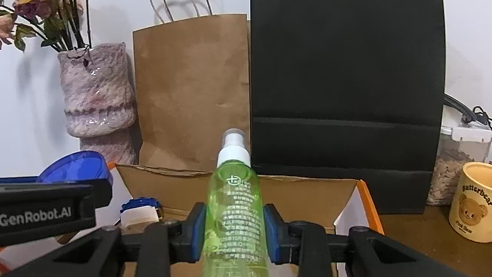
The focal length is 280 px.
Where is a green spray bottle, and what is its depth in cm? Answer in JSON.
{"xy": [235, 253], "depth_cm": 10.7}
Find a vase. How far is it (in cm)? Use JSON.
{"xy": [94, 77], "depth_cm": 39.4}
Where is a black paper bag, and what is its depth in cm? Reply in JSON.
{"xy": [348, 41], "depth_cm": 29.9}
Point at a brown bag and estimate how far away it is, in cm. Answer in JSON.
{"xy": [191, 63], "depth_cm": 40.7}
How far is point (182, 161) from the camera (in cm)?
44.6
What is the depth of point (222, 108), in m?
0.407
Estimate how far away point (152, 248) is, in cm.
7.6
